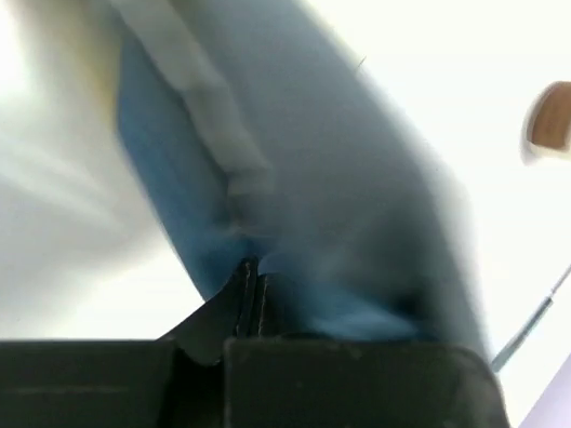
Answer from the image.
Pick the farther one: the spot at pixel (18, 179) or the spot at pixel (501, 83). The spot at pixel (501, 83).
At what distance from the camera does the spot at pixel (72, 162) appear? Approximately 185 millimeters.
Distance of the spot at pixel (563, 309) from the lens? Approximately 588 millimeters.
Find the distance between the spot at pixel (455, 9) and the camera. Approximately 279 millimeters.
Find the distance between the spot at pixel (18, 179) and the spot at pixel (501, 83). Approximately 333 millimeters.
